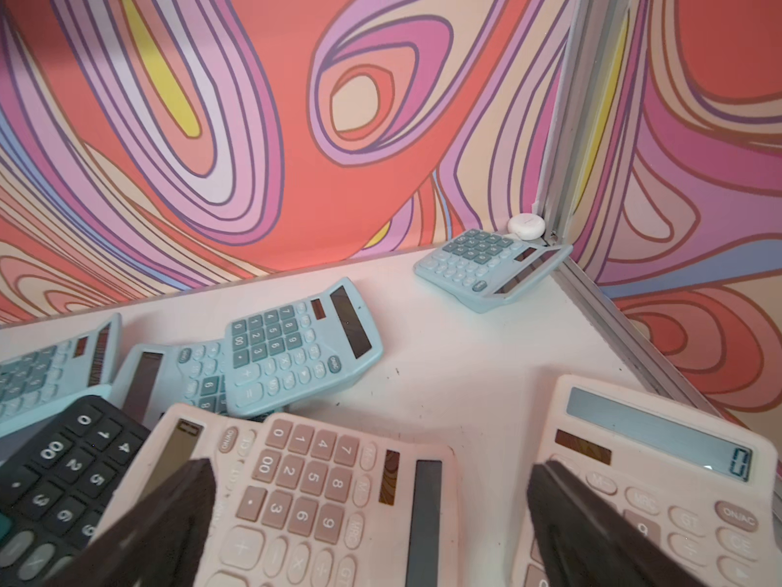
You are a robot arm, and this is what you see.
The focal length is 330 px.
- If the pale calculator at pixel (300,349) were stacked directly on top of the black calculator at pixel (23,524), which way would the pale calculator at pixel (300,349) have to shift sideways in the image: left or right?
- left
- Measuring how far the black calculator at pixel (23,524) is from the pale calculator at pixel (300,349), with the tape's end hooked on the black calculator at pixel (23,524), which way does the tape run across the photo: right or left?
- right
- In a camera frame with z pointing forward, is the z-offset from the pale calculator at pixel (300,349) to the black calculator at pixel (23,524) positive or negative?
- negative
